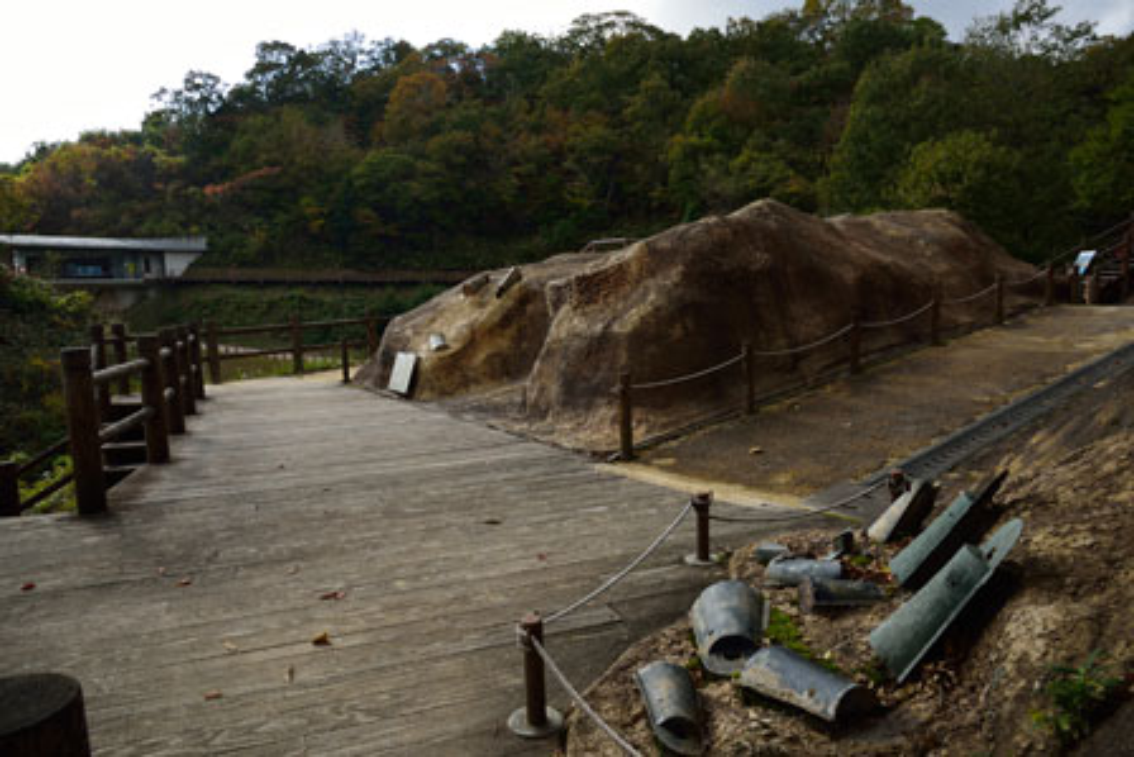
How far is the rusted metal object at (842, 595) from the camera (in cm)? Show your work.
Edges: (799, 596), (883, 589)
Actual span ≈ 35.3 cm
Span in the image = sqrt((883 - 799)^2 + (596 - 589)^2) = 84 px
Focal length ≈ 770 px
Depth = focal length * actual span / span in the image = 770 * 35.3 / 84 = 323.6 cm
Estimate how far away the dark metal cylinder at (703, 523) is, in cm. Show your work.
Edges: (702, 491), (702, 562)
Actual span ≈ 39.7 cm
Span in the image = 562 - 491 = 71 px
Depth = focal length * actual span / span in the image = 770 * 39.7 / 71 = 430.5 cm
